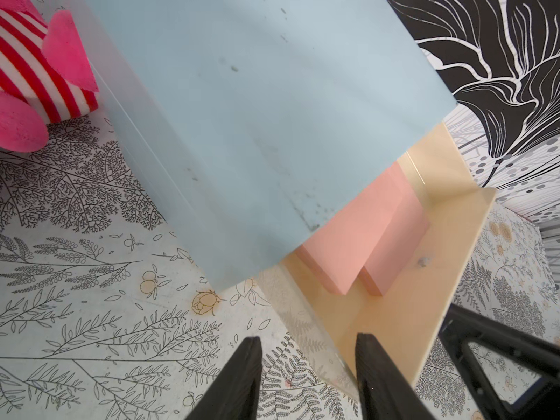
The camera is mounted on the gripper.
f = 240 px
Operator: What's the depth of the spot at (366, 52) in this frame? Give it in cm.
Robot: 12.8 cm
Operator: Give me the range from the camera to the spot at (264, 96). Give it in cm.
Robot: 9.3 cm
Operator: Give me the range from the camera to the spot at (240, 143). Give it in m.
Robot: 0.084 m
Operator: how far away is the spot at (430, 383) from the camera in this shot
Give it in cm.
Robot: 26.0 cm
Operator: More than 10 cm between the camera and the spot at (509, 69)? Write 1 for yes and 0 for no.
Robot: 1
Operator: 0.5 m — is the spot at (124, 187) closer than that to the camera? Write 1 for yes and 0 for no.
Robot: 1
